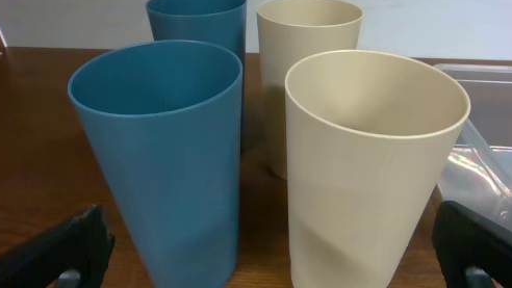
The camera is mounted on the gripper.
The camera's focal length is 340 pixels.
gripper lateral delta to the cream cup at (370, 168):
right: 4.0 cm
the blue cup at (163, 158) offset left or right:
left: 5.2 cm
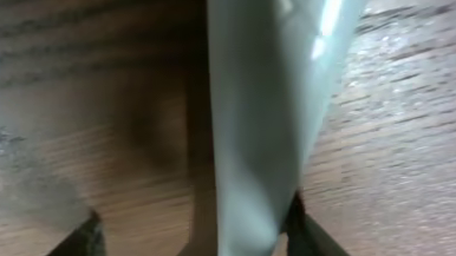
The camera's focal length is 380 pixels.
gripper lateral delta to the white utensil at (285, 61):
right: 1.6 cm
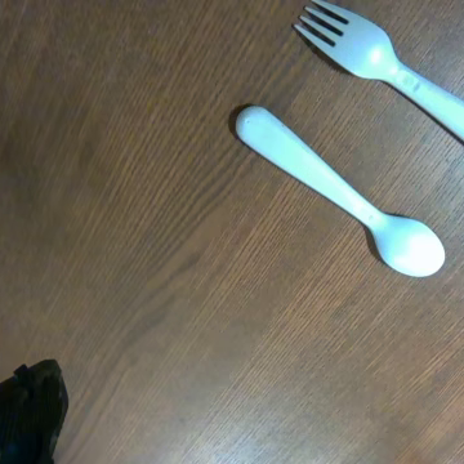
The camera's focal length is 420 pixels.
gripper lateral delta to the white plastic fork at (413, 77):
right: 7.9 cm
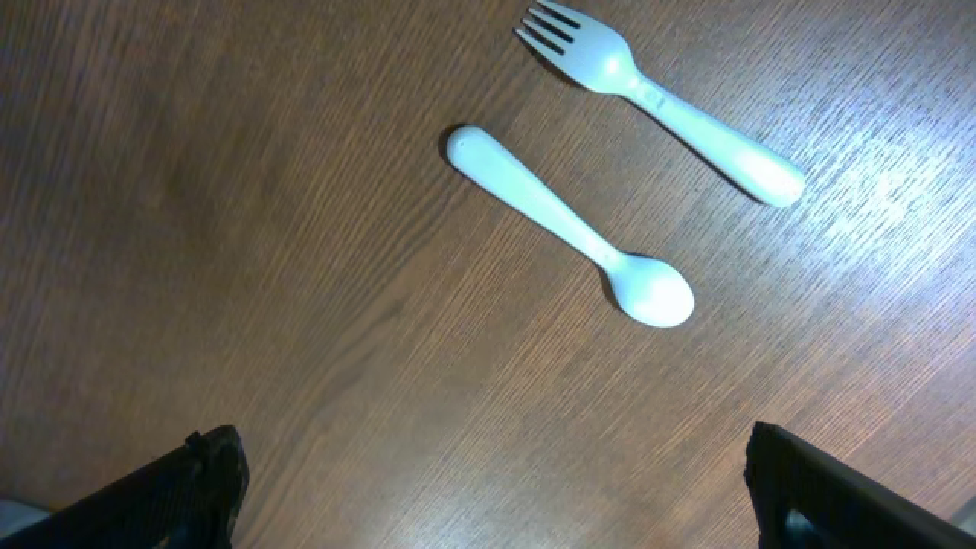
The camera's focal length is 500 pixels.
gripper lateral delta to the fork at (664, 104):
right: 8.3 cm
